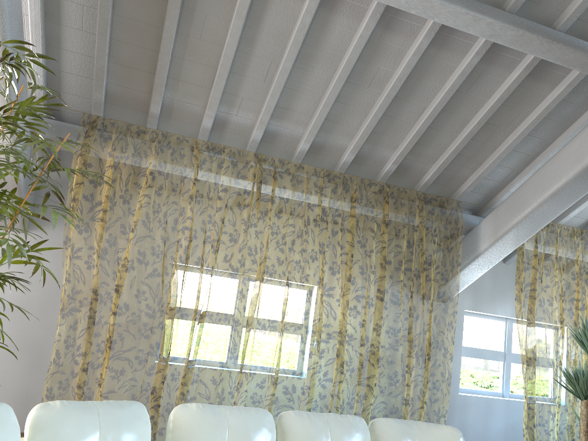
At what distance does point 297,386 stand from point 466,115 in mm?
6470

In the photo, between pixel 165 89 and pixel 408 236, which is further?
pixel 408 236

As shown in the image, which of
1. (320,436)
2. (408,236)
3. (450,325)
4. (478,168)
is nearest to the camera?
(320,436)

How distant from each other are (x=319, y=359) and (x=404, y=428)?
7.08 metres

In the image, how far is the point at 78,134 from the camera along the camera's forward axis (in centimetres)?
1009

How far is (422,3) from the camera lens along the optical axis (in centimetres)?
315

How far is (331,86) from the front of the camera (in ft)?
12.8

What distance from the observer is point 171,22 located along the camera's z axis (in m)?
3.44

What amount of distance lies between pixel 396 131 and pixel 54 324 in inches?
135

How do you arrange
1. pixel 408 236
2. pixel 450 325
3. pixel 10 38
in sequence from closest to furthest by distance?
1. pixel 10 38
2. pixel 450 325
3. pixel 408 236

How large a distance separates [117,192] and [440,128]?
7.54 metres

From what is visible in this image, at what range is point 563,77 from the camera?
3951mm

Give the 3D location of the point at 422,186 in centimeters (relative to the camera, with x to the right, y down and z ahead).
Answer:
(124, -33, 488)

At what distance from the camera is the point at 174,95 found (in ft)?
13.2

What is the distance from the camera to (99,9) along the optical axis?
3.35 m

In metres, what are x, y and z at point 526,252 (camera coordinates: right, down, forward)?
(4.97, 0.68, 10.89)

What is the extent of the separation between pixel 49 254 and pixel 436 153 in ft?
11.8

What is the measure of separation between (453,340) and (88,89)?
23.7 feet

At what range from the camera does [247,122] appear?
4263mm

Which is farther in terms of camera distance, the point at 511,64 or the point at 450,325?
the point at 450,325

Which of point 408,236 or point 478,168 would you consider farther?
point 408,236

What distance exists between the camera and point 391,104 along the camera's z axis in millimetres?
4136

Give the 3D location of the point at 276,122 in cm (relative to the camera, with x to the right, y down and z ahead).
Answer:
(-15, -83, 427)
